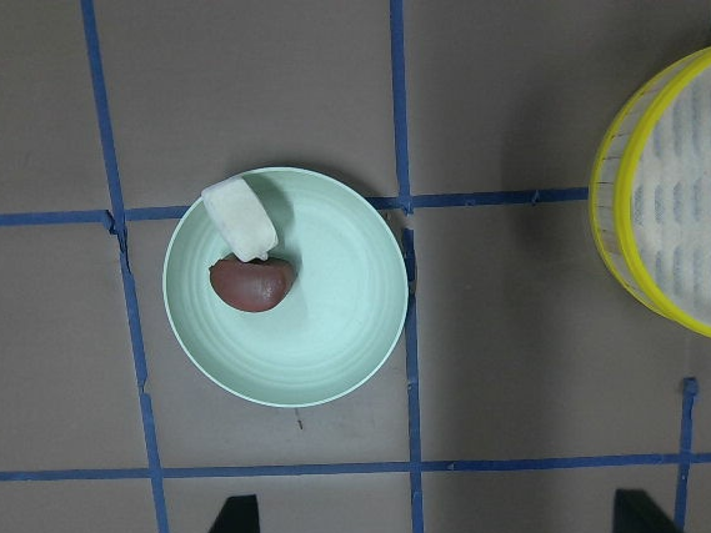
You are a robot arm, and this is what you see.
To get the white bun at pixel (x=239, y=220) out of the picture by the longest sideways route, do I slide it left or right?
Right.
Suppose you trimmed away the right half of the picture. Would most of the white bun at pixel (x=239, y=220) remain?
Yes.
